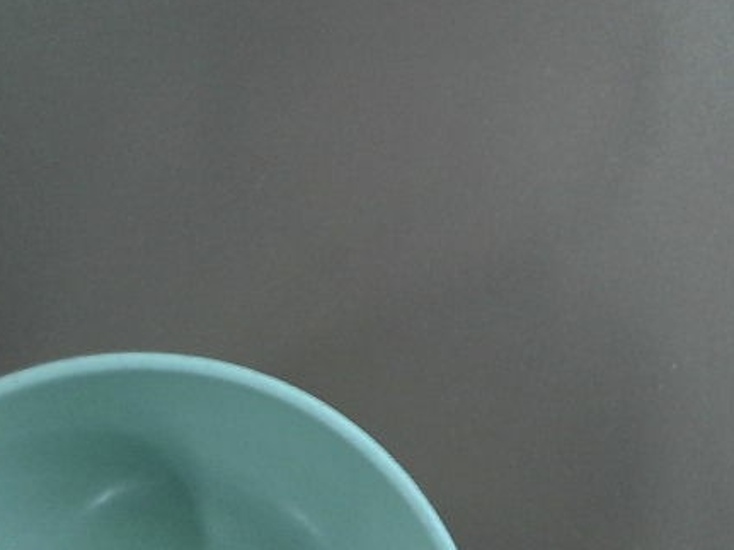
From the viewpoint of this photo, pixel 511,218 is 205 millimeters away.
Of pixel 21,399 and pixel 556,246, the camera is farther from pixel 556,246.
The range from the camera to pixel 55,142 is 221 millimeters.
